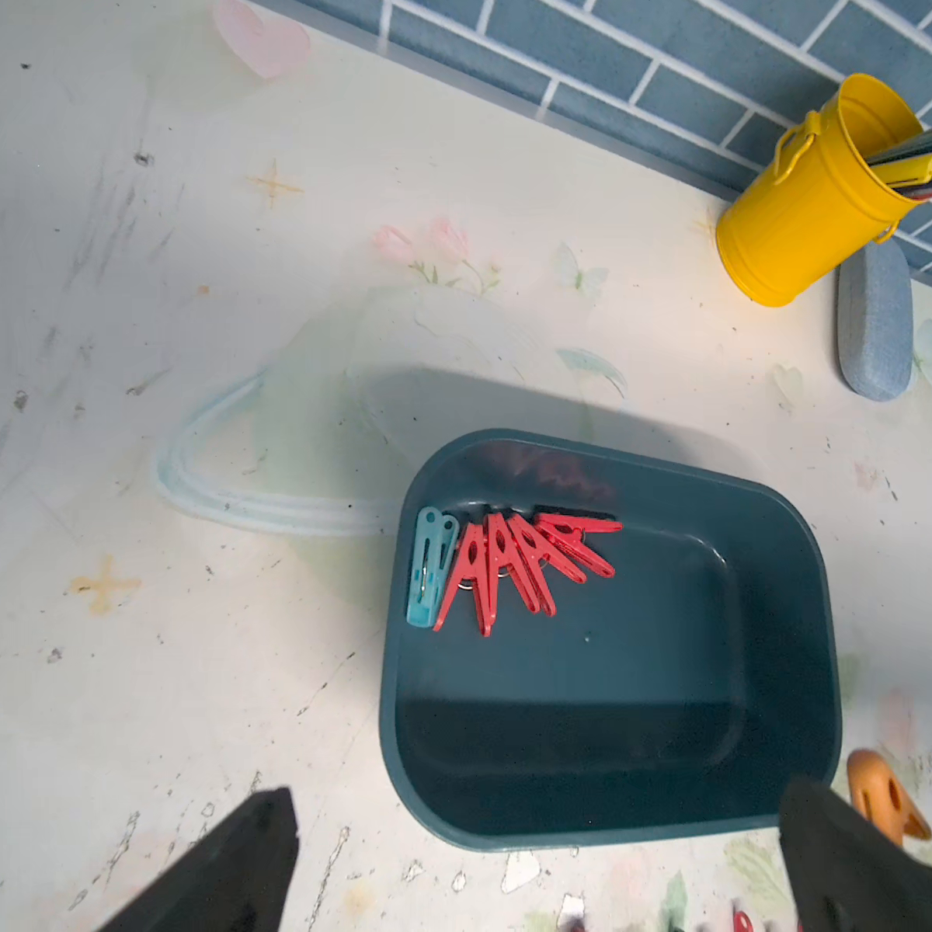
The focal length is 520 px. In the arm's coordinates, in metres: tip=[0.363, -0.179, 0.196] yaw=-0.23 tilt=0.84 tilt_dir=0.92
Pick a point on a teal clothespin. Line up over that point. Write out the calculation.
Teal clothespin: at (437, 529)
Where the gripper would land: (383, 705)
Error right in the image: about 0.015 m
Error up in the image: about 0.077 m
Image right, in the arm's axes = (cos(yaw), sin(yaw)) = (cos(-0.23), sin(-0.23)) = (0.974, -0.228)
Image up, in the arm's axes = (-sin(yaw), cos(yaw)) = (0.228, 0.974)
Move = error right * image right + error up * image up = 0.015 * (0.974, -0.228) + 0.077 * (0.228, 0.974) = (0.032, 0.072) m
Target = tip + move = (0.363, -0.179) + (0.032, 0.072) = (0.395, -0.107) m
Distance to move = sqrt(0.032^2 + 0.072^2) = 0.079 m
Lined up before moving (within 0.02 m)? 0.079 >= 0.02, so no
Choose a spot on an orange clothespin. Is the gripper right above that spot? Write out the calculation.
Orange clothespin: at (535, 548)
Where the gripper would land: (383, 705)
Error right in the image: about 0.075 m
Error up in the image: about 0.076 m
Image right, in the arm's axes = (cos(yaw), sin(yaw)) = (cos(-0.23), sin(-0.23)) = (0.974, -0.228)
Image up, in the arm's axes = (-sin(yaw), cos(yaw)) = (0.228, 0.974)
Move = error right * image right + error up * image up = 0.075 * (0.974, -0.228) + 0.076 * (0.228, 0.974) = (0.090, 0.057) m
Target = tip + move = (0.363, -0.179) + (0.090, 0.057) = (0.453, -0.122) m
Distance to move = sqrt(0.090^2 + 0.057^2) = 0.107 m
Lined up (within 0.02 m)? 0.107 >= 0.02, so no
